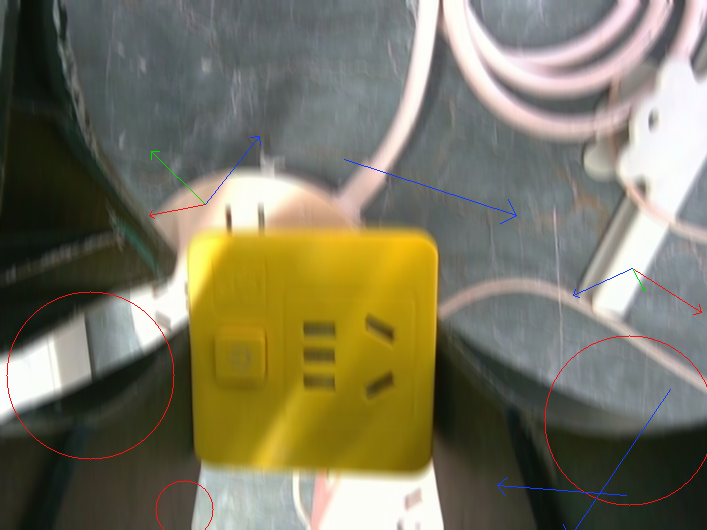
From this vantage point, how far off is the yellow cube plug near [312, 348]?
11.1 cm.
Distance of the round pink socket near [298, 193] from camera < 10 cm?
Nope.
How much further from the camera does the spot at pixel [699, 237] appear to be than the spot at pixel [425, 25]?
2.9 cm.
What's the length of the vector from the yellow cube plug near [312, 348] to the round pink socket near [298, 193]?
7.7 cm.
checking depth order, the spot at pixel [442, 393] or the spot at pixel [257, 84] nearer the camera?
The spot at pixel [442, 393].
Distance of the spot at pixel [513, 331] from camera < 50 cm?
Yep.
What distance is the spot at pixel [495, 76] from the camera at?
19.3 cm.
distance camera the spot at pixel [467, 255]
21.2 cm.
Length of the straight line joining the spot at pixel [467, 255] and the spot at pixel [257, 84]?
11.4 cm.
